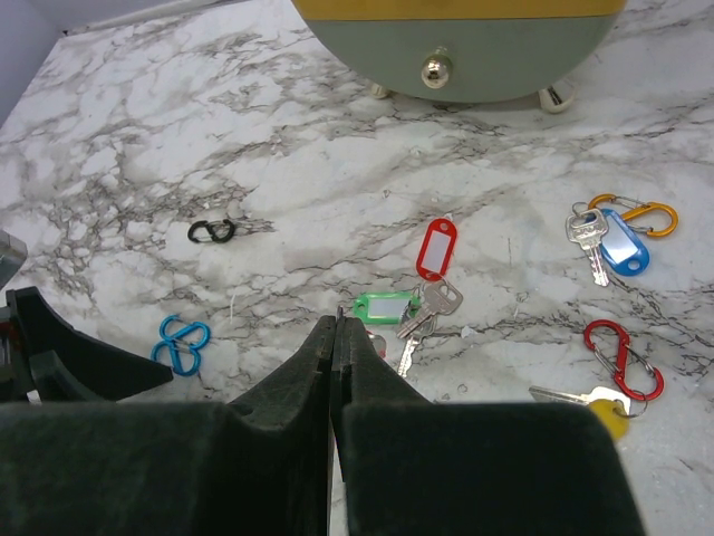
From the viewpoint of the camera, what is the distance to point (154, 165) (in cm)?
48.4

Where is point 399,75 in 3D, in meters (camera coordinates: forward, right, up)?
(0.346, 0.032, 0.154)

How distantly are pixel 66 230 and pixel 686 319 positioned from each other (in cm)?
57.9

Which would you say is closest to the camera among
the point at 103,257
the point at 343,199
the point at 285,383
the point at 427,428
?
the point at 427,428

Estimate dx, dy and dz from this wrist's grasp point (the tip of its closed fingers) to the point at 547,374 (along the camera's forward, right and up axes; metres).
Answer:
(0.115, 0.121, -0.045)

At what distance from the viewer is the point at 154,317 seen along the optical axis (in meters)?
0.39

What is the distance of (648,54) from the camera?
12.98 inches

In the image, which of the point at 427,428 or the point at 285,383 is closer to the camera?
the point at 427,428

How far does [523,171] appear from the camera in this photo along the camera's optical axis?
32.6 centimetres

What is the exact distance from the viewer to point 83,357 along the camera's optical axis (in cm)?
31.1

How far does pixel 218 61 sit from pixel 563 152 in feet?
1.36

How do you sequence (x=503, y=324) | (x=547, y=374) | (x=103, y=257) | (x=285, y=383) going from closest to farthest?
(x=285, y=383) < (x=547, y=374) < (x=503, y=324) < (x=103, y=257)

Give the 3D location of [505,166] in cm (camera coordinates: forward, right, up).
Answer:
(33.2, 11.1, 7.8)

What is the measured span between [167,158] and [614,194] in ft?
1.42

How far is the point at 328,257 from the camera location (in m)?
0.35

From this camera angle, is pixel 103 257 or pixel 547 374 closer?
pixel 547 374

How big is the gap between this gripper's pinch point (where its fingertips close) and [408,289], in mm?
174

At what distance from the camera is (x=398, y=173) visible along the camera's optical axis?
36.4 centimetres

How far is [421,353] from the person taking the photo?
296 mm

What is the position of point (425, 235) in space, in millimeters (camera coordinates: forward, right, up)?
(320, 48, 26)

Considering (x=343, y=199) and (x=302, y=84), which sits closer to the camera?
(x=343, y=199)

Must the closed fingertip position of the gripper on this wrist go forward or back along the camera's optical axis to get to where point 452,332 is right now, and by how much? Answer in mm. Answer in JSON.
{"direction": "forward", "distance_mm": 146}

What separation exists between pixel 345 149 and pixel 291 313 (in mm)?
157

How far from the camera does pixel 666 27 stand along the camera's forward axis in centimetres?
33.4

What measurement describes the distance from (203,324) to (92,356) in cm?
8.4

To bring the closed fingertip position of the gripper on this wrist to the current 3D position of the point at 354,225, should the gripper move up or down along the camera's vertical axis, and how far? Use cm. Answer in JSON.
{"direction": "up", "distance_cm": 5.5}

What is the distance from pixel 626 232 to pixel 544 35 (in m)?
0.13
